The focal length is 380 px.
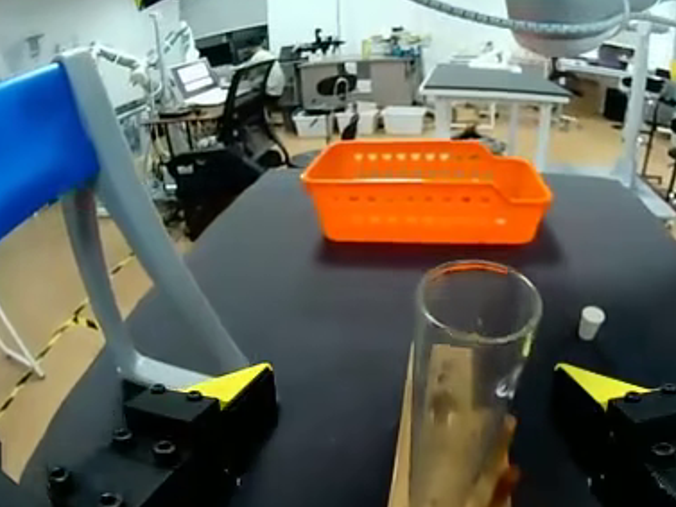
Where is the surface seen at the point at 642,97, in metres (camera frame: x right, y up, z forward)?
(1.814, 0.954, 1.614)

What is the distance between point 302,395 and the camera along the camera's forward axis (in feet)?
0.956

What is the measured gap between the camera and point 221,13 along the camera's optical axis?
485.4cm

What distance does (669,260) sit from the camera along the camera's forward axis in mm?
348

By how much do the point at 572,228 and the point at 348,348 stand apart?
34.5 cm

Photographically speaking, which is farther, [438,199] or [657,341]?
[438,199]

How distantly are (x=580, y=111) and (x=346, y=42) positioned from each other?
335.5cm

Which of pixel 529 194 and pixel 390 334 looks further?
pixel 529 194

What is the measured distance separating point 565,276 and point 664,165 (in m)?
3.551

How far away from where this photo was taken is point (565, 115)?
12.995 ft

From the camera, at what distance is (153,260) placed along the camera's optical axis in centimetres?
20.2

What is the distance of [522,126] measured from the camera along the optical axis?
3596 mm

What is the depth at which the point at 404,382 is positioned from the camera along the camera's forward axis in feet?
0.949

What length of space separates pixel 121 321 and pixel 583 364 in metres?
0.391

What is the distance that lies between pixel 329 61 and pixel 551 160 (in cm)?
236.1

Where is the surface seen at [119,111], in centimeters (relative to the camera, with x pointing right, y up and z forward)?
(-190.6, 112.4, 267.1)

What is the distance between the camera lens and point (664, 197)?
1.863 meters

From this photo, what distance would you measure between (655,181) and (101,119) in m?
3.338

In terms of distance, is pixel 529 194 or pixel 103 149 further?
pixel 529 194

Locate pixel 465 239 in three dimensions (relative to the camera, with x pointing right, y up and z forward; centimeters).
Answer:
(15.1, 1.6, 43.5)

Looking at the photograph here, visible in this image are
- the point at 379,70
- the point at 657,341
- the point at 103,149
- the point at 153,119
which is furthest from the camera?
the point at 379,70

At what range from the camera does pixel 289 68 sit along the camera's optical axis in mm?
4477

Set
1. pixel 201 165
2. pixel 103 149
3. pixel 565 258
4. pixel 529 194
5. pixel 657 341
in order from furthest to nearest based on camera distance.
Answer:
pixel 201 165
pixel 529 194
pixel 565 258
pixel 657 341
pixel 103 149
